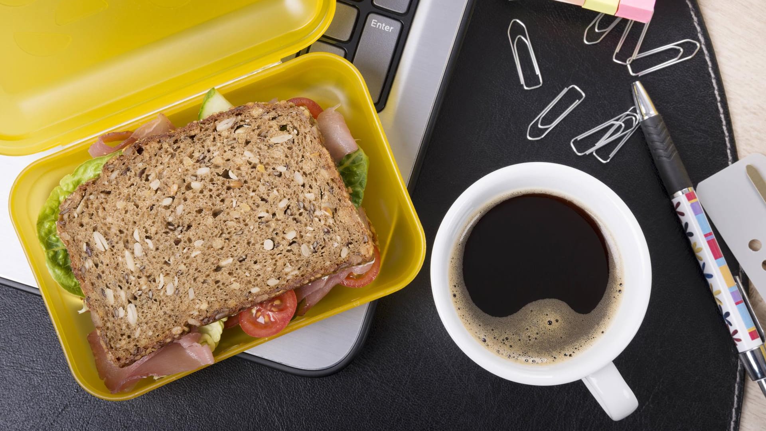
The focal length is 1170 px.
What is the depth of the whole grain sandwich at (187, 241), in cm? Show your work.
Edges: (70, 293), (365, 153)
Physical size ≈ 12.6 cm
Apparent size = √((365 − 70)² + (293 − 153)²) = 327 px
Distance = focal length × physical size / apparent size = 1170 × 12.6 / 327 = 45.1 cm
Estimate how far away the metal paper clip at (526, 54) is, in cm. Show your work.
Edges: (514, 19), (534, 89)
Physical size ≈ 3.0 cm
Apparent size = √((534 − 514)² + (89 − 19)²) = 73 px
Distance = focal length × physical size / apparent size = 1170 × 3.0 / 73 = 48.1 cm
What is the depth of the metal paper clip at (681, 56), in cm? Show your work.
Edges: (627, 69), (700, 44)
Physical size ≈ 3.2 cm
Apparent size = √((700 − 627)² + (69 − 44)²) = 77 px
Distance = focal length × physical size / apparent size = 1170 × 3.2 / 77 = 48.6 cm
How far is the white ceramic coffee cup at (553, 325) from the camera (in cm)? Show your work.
Edges: (540, 162), (540, 386)
Physical size ≈ 8.4 cm
Apparent size = 386 − 162 = 224 px
Distance = focal length × physical size / apparent size = 1170 × 8.4 / 224 = 43.9 cm
